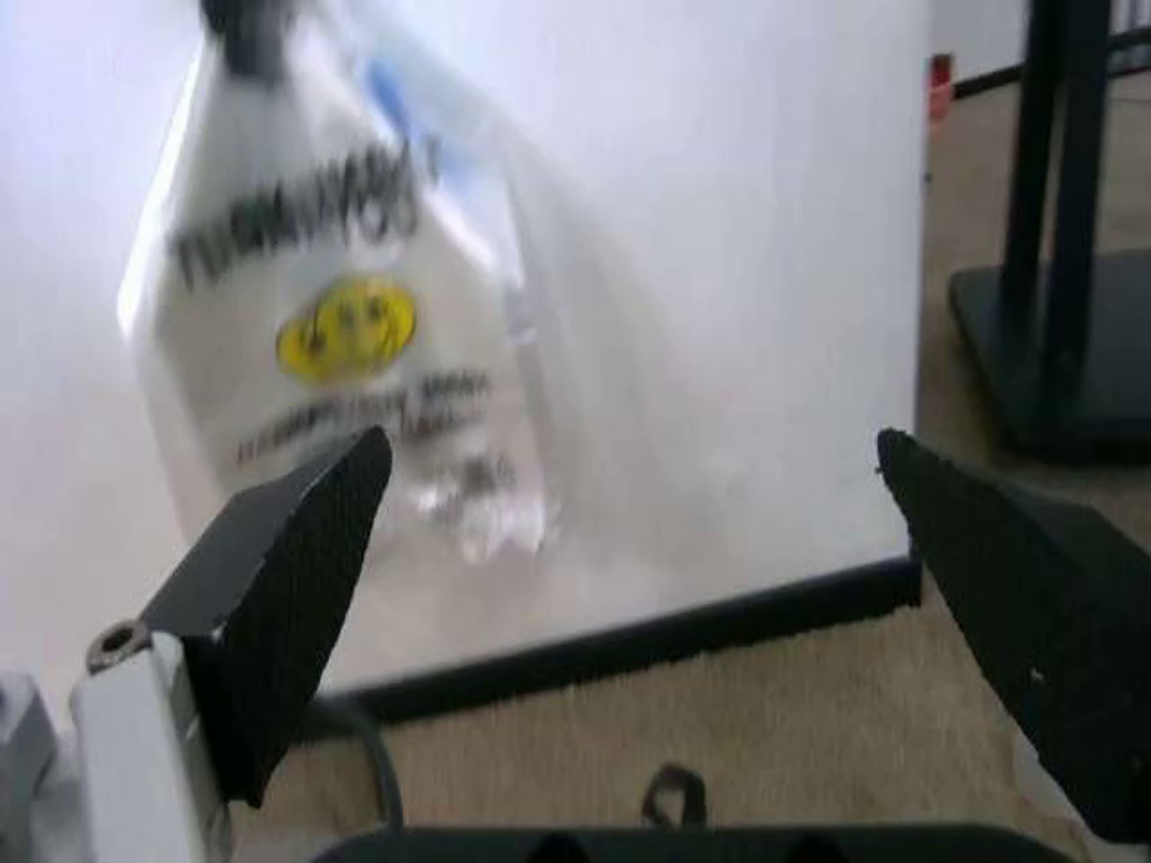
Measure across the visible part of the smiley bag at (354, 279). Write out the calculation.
Real span ~ 29.7 cm
Edges: (119, 298), (521, 266)
Span in the image = sqrt((521 - 119)**2 + (298 - 266)**2) = 403 px
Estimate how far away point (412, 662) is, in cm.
65.6
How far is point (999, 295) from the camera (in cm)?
93.8
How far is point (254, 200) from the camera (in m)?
0.47
